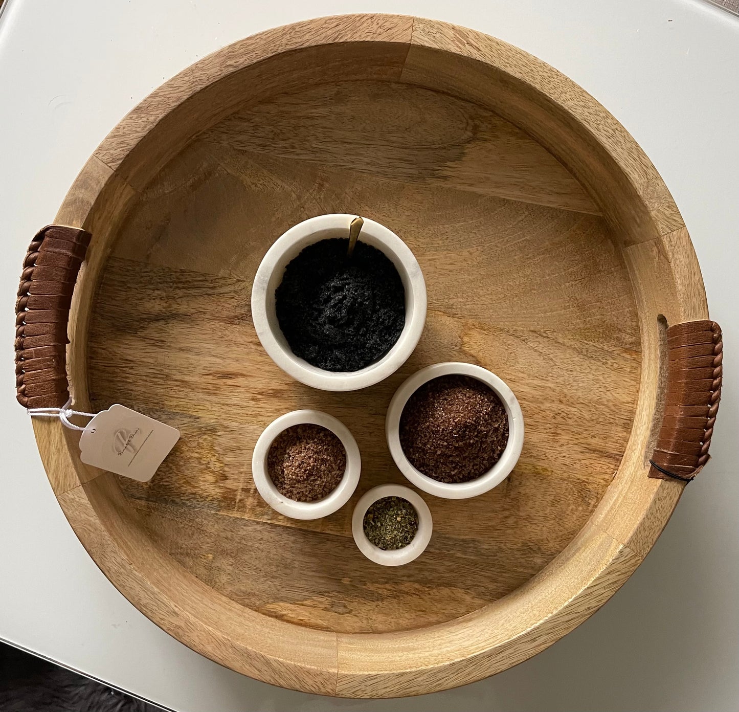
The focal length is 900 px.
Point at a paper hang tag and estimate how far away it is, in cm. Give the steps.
Position in the image: (126, 443)
Opposite edges: (80, 438), (173, 446)
Apparent size = sqrt((173 - 80)**2 + (446 - 438)**2) = 93 px
Actual size ~ 5.6 cm
Depth = focal length * actual size / apparent size = 900 * 5.6 / 93 = 54.2 cm
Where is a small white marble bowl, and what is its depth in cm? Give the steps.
Position in the image: (275, 278)
Opposite edges: (252, 285), (424, 318)
Apparent size = sqrt((424 - 252)**2 + (318 - 285)**2) = 175 px
Actual size ~ 10.1 cm
Depth = focal length * actual size / apparent size = 900 * 10.1 / 175 = 51.9 cm
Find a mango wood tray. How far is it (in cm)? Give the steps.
Position in the image: (497, 299)
Opposite edges: (342, 693), (409, 20)
Apparent size = sqrt((409 - 342)**2 + (693 - 20)**2) = 676 px
Actual size ~ 42.7 cm
Depth = focal length * actual size / apparent size = 900 * 42.7 / 676 = 56.8 cm
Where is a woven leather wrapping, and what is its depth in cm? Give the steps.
Position in the image: (46, 315)
Opposite edges: (35, 406), (57, 225)
Apparent size = sqrt((57 - 35)**2 + (406 - 225)**2) = 182 px
Actual size ~ 10.4 cm
Depth = focal length * actual size / apparent size = 900 * 10.4 / 182 = 51.4 cm
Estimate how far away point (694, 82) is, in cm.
62.5
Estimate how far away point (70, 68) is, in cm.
60.4
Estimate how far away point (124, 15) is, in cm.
60.8
